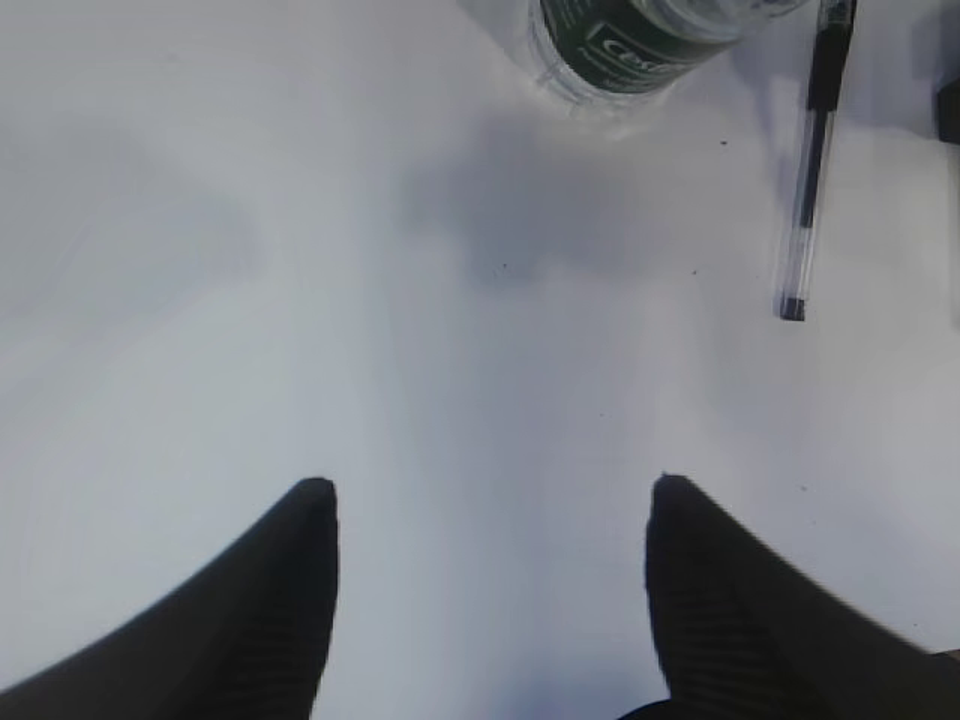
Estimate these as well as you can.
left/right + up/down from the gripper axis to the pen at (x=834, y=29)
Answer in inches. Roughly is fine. The alignment correction needed for the pen at (x=834, y=29) in the tool frame is 5 inches to the right and 3 inches up.
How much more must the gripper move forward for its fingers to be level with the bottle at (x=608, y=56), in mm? Approximately 138 millimeters.
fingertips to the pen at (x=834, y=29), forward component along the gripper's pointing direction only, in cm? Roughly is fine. Estimated 22 centimeters.
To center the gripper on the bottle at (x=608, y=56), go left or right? Right, that's it.
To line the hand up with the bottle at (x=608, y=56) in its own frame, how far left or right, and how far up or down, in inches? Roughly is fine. You'd move 1 inch to the right and 3 inches up.
